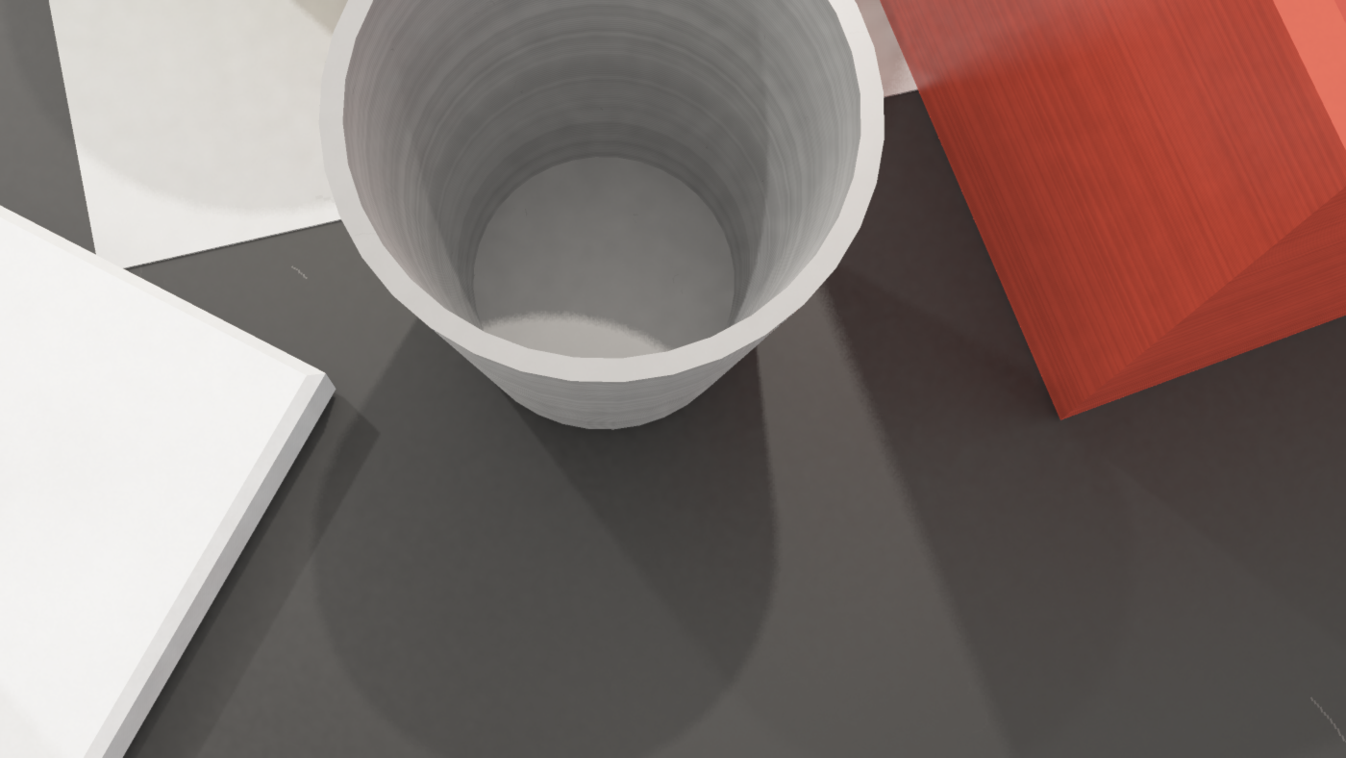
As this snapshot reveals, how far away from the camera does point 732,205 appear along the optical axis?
287 mm

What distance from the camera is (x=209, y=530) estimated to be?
270 mm

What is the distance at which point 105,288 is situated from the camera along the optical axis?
279 mm

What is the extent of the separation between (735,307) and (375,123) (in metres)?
0.079

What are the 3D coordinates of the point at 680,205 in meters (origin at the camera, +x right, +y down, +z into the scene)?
(0.001, -0.030, 0.297)

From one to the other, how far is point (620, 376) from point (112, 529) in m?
0.103

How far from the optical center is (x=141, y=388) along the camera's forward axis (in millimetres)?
275

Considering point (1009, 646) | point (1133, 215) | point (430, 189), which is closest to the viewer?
point (1133, 215)

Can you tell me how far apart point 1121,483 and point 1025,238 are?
0.153 feet

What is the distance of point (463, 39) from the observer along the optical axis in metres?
0.249

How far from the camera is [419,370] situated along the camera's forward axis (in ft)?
0.960

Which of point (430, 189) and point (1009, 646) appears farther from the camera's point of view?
point (1009, 646)

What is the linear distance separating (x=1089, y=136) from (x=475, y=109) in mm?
93

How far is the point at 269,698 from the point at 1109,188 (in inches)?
6.07

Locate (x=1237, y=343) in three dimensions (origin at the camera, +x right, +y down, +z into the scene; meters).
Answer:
(0.093, -0.006, 0.282)

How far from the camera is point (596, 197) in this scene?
0.972ft

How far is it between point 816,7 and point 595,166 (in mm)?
78

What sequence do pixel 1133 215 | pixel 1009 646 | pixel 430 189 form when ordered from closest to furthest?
pixel 1133 215 → pixel 430 189 → pixel 1009 646

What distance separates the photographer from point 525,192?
29.6 centimetres

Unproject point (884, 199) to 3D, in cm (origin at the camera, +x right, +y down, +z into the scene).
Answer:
(3.7, -3.2, 30.3)

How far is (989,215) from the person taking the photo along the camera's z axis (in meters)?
0.294

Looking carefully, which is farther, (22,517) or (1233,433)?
(1233,433)
